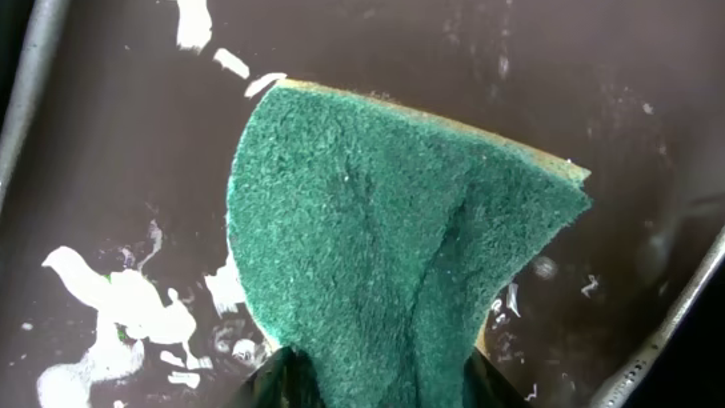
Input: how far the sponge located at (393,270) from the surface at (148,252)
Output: 66 mm.
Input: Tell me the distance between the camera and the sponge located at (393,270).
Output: 84 mm.
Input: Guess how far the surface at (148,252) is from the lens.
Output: 111 mm.
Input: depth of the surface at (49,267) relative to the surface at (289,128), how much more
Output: 29 mm.
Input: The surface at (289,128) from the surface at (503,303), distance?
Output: 70 mm.
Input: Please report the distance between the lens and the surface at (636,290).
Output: 109 mm.
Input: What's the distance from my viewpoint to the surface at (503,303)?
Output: 111 mm.
